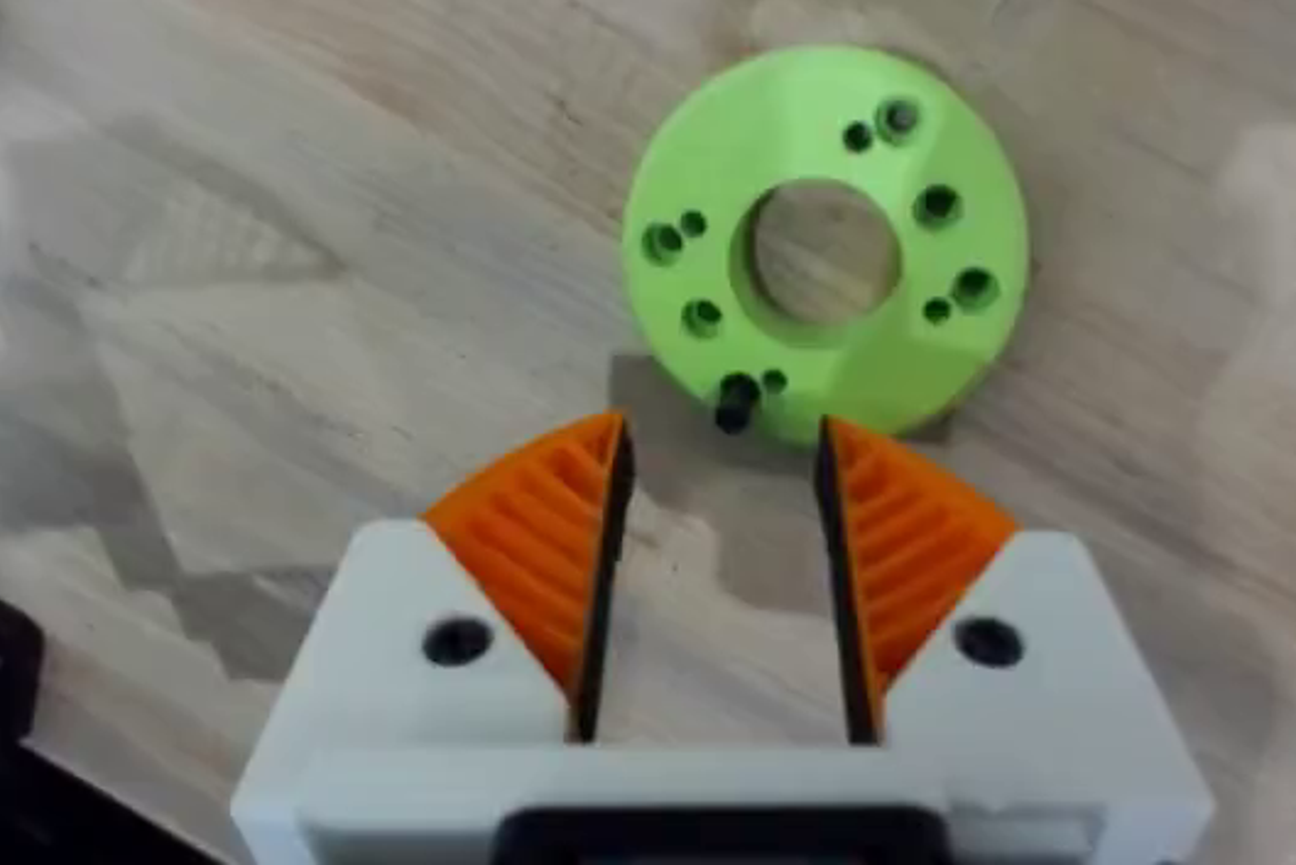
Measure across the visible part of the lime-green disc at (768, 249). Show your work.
Real size ≈ 8.8 cm
Endpoints: (626, 265), (1026, 220)
Size in the image = √((1026 − 626)² + (265 − 220)²) = 403 px
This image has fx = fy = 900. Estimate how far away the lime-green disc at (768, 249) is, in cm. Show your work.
Distance from the camera = focal length × real size ÷ size in the image = 900 × 8.8 ÷ 403 = 19.7 cm
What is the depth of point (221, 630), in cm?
31.5
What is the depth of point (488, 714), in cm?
11.8
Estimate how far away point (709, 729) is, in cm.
27.8
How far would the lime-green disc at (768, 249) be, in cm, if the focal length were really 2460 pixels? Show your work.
Distance from the camera = focal length × real size ÷ size in the image = 2460 × 8.8 ÷ 403 = 53.7 cm
